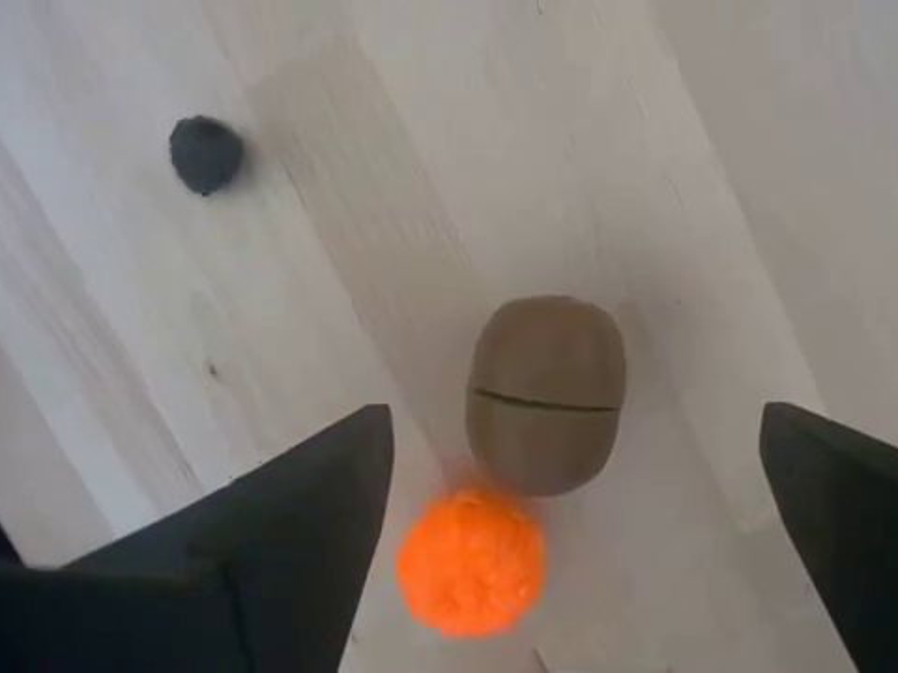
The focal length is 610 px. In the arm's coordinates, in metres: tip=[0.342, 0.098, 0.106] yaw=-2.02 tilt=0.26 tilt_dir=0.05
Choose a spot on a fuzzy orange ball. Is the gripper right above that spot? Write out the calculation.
Fuzzy orange ball: at (472, 559)
Spot straight below the gripper: (599, 366)
Gap right in the image ≈ -0.041 m
Gap up in the image ≈ -0.067 m
Image right, in the arm's axes = (cos(yaw), sin(yaw)) = (cos(-2.02), sin(-2.02)) = (-0.434, -0.901)
Image up, in the arm's axes = (-sin(yaw), cos(yaw)) = (0.901, -0.434)
Move = gap right · image right + gap up · image up = -0.041 · (-0.434, -0.901) + (-0.067) · (0.901, -0.434) = (-0.043, 0.066) m
Target = tip + move = (0.342, 0.098) + (-0.043, 0.066) = (0.299, 0.164) m
Distance to move = √((-0.043)² + 0.066²) = 0.079 m
Lined up (within 0.02 m)? 0.079 ≥ 0.02, so no
